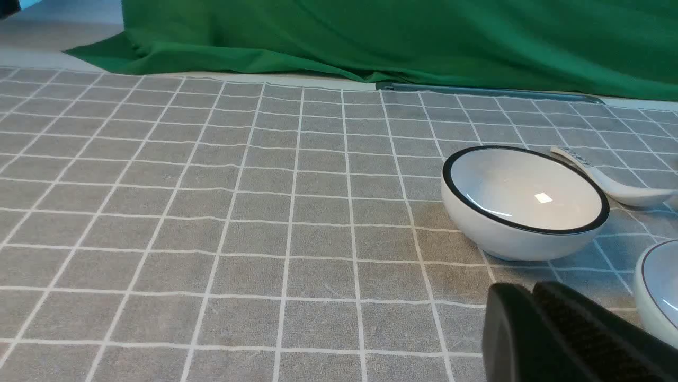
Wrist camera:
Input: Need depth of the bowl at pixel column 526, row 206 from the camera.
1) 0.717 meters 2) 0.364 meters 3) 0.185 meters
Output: 2)
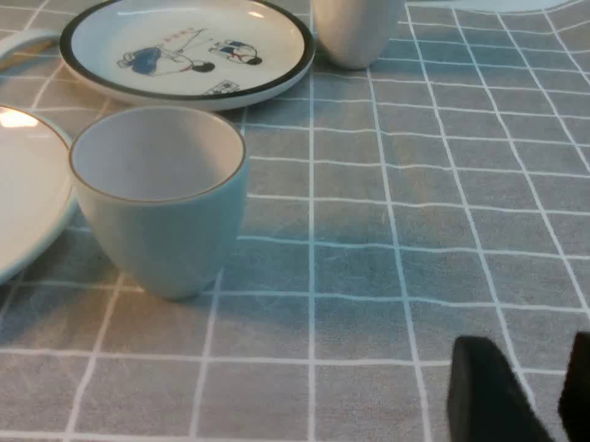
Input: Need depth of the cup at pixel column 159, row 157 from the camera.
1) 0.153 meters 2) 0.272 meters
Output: 2)
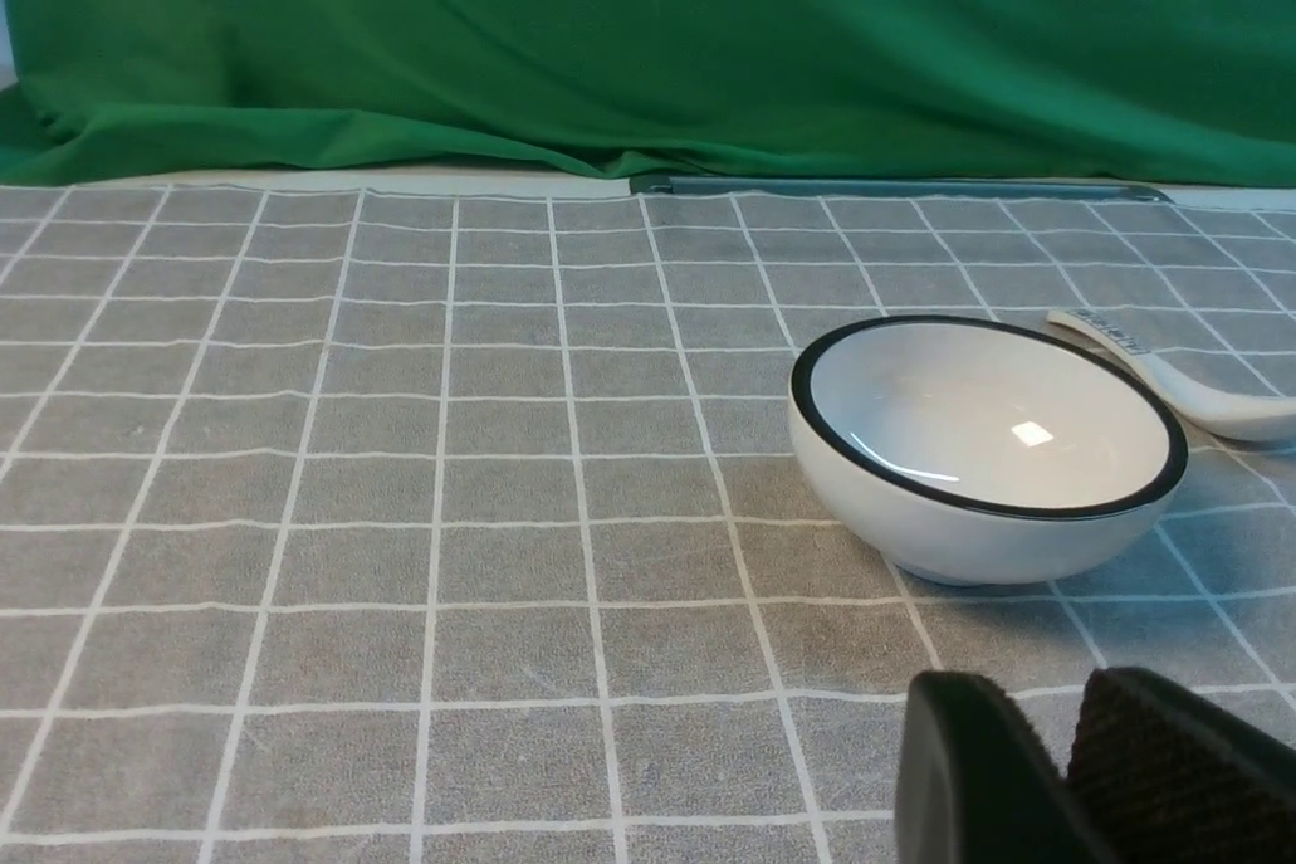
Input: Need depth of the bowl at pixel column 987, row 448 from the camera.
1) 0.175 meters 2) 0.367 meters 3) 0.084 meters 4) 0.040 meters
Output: 2)
